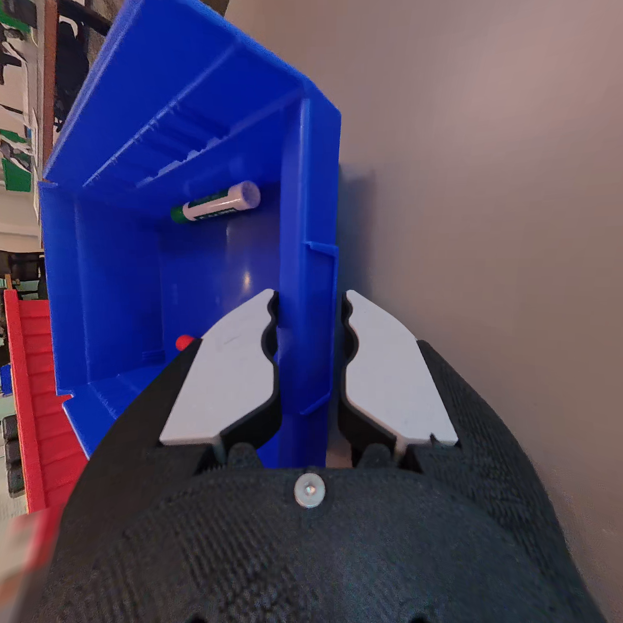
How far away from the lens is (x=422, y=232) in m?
0.127

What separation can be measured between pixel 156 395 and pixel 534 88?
0.167 metres

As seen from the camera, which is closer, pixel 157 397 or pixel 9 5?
pixel 157 397

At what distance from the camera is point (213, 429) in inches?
2.52

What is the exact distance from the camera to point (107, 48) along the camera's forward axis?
0.344 ft

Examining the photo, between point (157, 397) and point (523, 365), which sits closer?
point (157, 397)

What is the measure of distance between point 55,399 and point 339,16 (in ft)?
1.728

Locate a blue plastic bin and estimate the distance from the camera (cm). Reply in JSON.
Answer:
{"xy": [209, 303], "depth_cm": 25.3}

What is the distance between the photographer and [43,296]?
118.46 inches

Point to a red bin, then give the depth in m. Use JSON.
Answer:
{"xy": [30, 371], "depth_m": 0.371}

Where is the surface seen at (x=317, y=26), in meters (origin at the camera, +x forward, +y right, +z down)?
(0.157, 0.003, -0.171)

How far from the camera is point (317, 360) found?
0.422ft

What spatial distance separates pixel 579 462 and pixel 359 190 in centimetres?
15.3

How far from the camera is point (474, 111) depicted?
110 millimetres

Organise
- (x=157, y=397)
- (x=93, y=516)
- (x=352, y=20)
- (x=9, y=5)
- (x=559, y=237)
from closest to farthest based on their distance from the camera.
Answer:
(x=93, y=516), (x=157, y=397), (x=559, y=237), (x=352, y=20), (x=9, y=5)

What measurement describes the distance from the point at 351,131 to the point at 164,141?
0.110 m

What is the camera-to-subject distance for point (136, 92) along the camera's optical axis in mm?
120

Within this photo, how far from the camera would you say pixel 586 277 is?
93mm

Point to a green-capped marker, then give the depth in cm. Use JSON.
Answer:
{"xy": [215, 205], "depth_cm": 19.4}

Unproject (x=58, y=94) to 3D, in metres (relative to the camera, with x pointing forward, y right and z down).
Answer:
(1.131, -1.093, -0.937)
